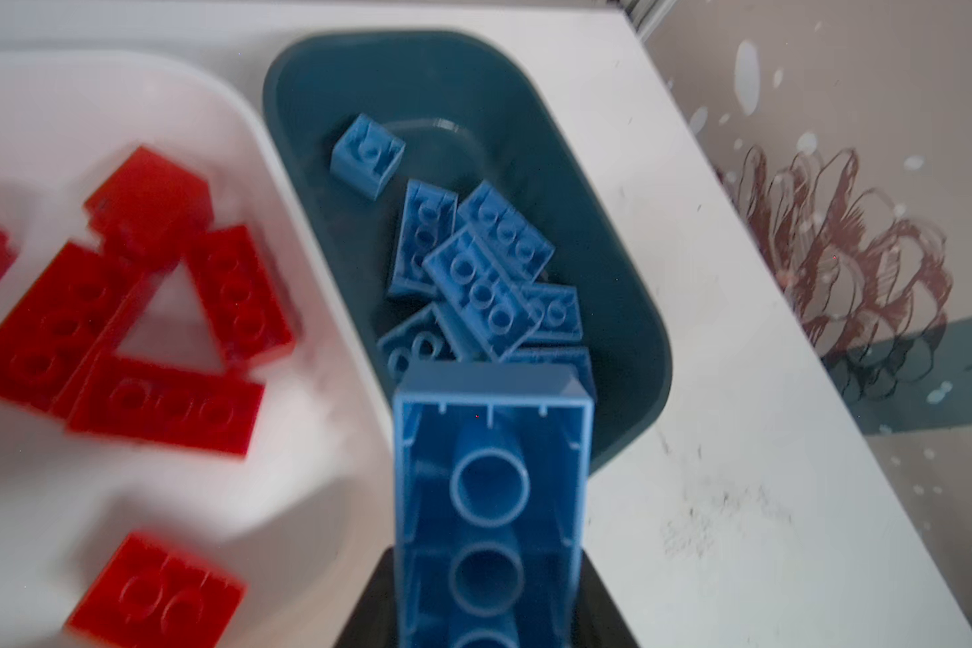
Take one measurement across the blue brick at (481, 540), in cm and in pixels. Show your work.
True size: about 3.1 cm
Edge pixels: (395, 540), (581, 540)
Apparent size = 581 - 395 = 186 px
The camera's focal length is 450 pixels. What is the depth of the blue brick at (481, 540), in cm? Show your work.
Distance = focal length * true size / apparent size = 450 * 3.1 / 186 = 7.5 cm
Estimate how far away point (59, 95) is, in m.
0.19
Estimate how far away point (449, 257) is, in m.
0.24
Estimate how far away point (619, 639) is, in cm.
6.8
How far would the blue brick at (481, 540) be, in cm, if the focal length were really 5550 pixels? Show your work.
Distance = focal length * true size / apparent size = 5550 * 3.1 / 186 = 92.5 cm
